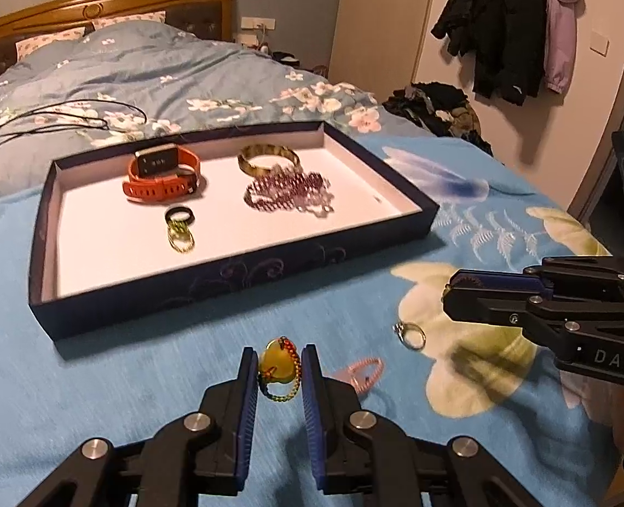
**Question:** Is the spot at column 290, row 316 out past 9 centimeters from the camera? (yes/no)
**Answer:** Yes

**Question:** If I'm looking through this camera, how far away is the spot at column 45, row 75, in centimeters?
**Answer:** Roughly 86.5 centimeters from the viewpoint.

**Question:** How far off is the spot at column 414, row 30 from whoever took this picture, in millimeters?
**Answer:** 1681 millimeters or so.

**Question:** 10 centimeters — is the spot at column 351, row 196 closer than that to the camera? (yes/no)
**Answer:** No

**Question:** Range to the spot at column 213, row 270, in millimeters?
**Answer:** 181 millimeters or so.

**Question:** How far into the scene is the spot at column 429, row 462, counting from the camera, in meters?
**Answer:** About 0.068 meters from the camera.

